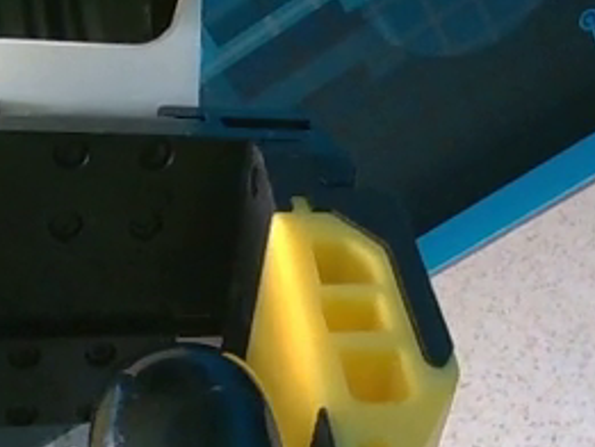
Of the surface at <343, 334> and the surface at <30, 384>, the more remote from the camera is the surface at <30, 384>.
The surface at <190, 49> is at a depth of 7in.
The depth of the surface at <224, 128> is 7in.
The surface at <42, 126> appears at a camera distance of 6in.
The estimated distance from the surface at <30, 384> to the surface at <42, 126> is 2in.
